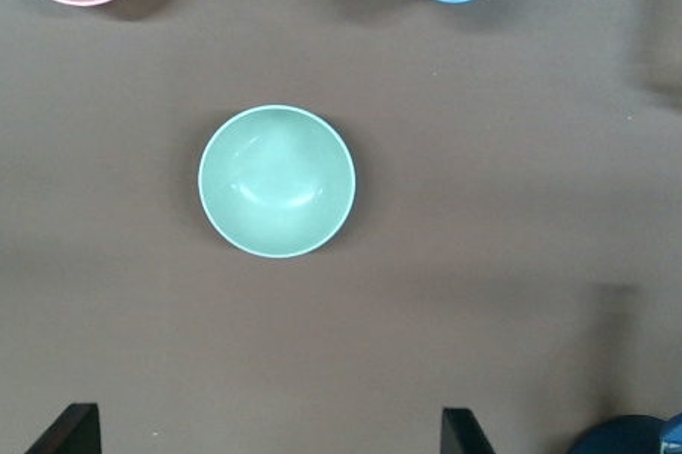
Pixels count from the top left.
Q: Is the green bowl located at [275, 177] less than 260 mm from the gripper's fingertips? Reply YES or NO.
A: NO.
